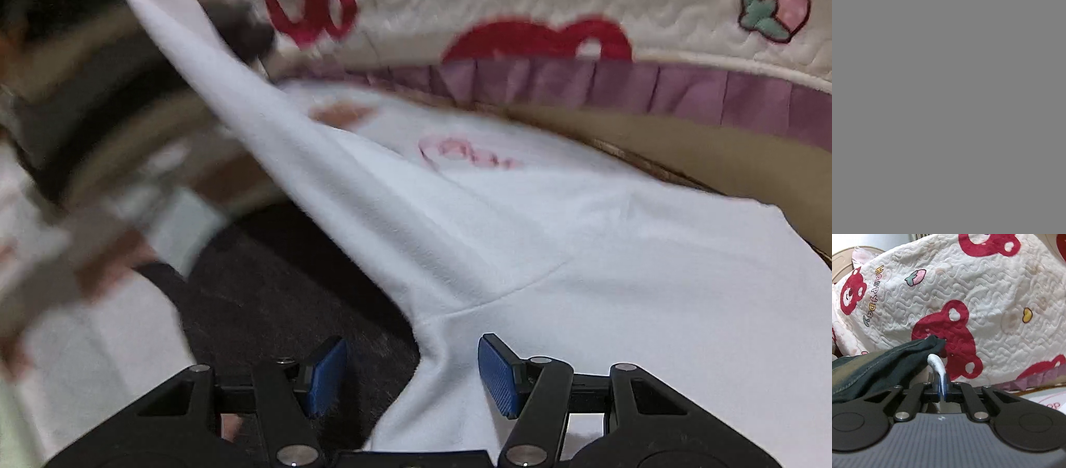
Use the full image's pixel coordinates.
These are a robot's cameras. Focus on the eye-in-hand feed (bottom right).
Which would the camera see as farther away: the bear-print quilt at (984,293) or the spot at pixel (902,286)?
spot at pixel (902,286)
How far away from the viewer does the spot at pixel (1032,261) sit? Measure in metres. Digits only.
0.272
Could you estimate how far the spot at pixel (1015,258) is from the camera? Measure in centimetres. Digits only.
28.5
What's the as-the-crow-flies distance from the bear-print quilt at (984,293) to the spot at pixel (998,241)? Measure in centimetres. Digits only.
19.4
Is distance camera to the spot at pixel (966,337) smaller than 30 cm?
No.
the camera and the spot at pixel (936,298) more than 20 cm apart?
Yes.
